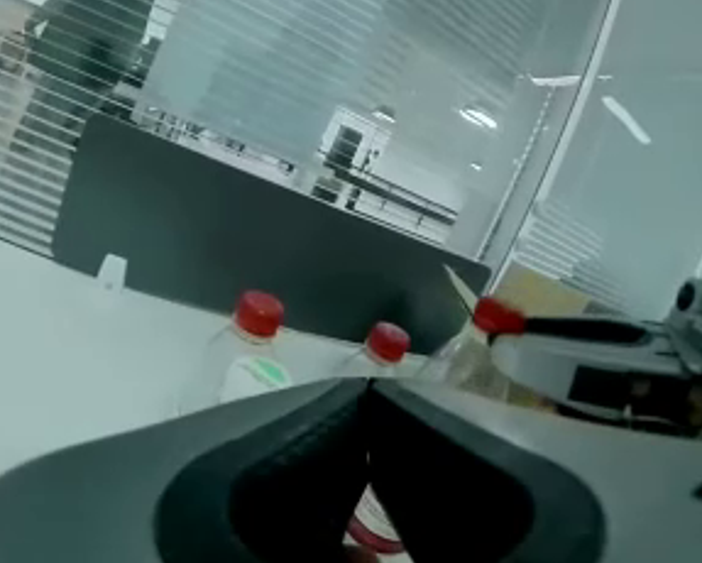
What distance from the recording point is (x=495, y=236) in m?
0.855

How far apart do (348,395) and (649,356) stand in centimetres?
15.9

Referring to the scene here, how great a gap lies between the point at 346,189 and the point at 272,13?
0.348m

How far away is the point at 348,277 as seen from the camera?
680mm

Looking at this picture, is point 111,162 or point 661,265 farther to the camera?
point 661,265

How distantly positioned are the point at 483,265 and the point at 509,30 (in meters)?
0.516

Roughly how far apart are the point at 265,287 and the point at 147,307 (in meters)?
0.192

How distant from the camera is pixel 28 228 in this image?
0.480 m

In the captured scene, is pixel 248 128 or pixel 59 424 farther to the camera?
pixel 248 128

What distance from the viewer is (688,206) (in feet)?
3.738

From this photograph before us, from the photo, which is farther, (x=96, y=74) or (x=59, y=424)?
(x=96, y=74)

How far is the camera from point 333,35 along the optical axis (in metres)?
0.544

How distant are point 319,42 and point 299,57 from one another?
1.75 inches

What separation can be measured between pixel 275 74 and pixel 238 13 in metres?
0.121

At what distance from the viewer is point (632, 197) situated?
0.967 meters

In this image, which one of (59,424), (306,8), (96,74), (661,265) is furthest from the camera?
(661,265)

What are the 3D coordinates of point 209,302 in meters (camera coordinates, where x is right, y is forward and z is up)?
(-0.237, 0.610, -0.040)

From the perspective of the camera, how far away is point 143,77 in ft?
1.584

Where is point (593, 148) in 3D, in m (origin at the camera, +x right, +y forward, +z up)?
(0.646, 0.819, 0.327)

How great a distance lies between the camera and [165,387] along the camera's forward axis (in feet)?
1.413

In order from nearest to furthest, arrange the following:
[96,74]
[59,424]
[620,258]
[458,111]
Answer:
[59,424], [96,74], [458,111], [620,258]

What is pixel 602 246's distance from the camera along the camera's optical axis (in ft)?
3.280

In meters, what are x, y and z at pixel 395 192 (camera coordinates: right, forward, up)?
(0.089, 0.722, 0.178)
